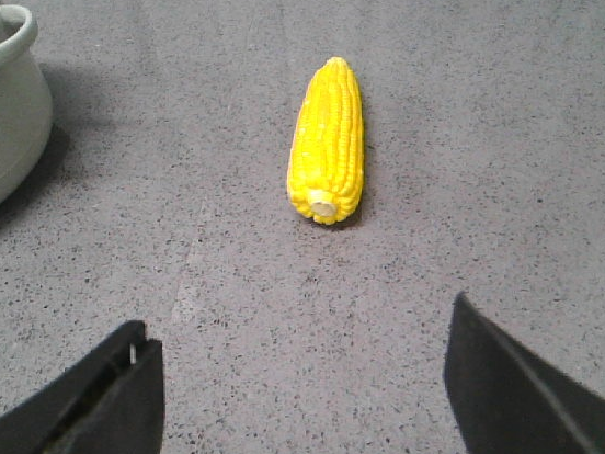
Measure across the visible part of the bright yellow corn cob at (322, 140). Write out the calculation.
Physical size: about 5.0 cm
Opposite edges: (293, 140), (363, 140)
Apparent size = 363 - 293 = 70 px
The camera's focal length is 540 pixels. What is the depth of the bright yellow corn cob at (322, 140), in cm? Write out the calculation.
Depth = focal length * physical size / apparent size = 540 * 5.0 / 70 = 38.6 cm
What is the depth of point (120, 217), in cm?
39.0
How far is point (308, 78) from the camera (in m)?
0.500
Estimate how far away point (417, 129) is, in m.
0.438
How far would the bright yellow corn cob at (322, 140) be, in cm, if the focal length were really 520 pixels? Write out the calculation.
Depth = focal length * physical size / apparent size = 520 * 5.0 / 70 = 37.1 cm
